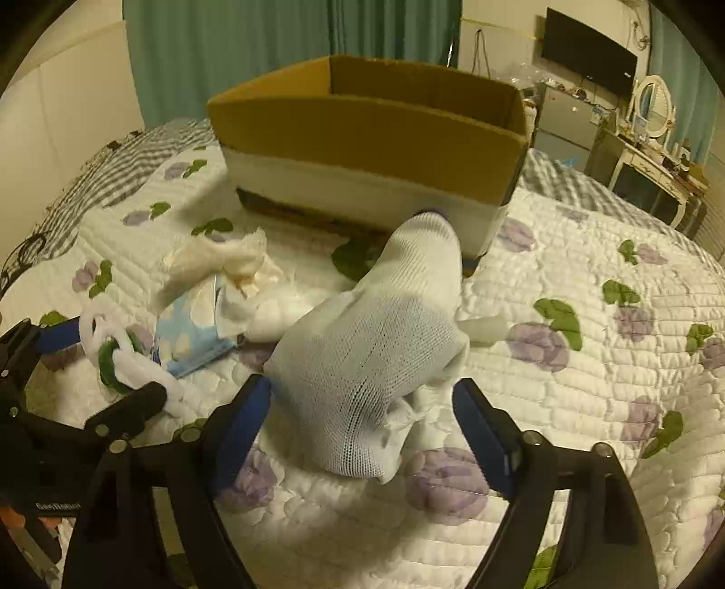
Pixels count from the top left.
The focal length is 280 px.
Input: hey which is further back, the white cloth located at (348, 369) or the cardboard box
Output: The cardboard box, by depth.
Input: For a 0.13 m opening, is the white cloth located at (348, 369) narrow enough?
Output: Yes
